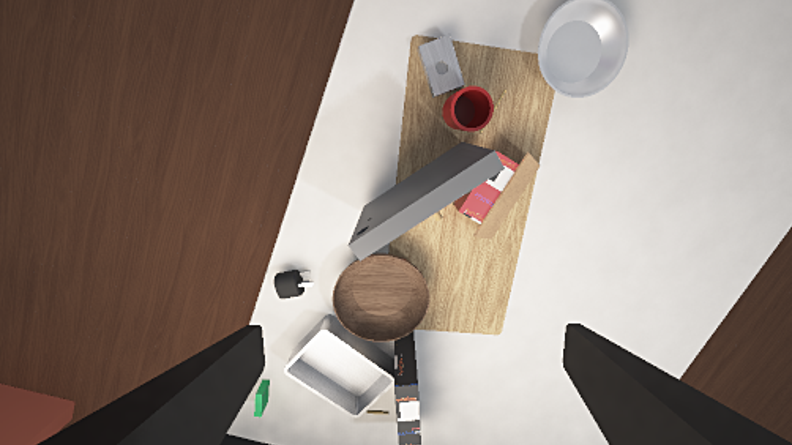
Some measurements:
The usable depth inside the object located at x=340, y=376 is 4.3 centimetres.
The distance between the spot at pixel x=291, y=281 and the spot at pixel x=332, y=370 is 20.5 centimetres.
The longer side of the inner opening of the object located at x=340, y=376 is 15.5 centimetres.
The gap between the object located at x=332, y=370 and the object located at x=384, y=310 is 1.8 centimetres.
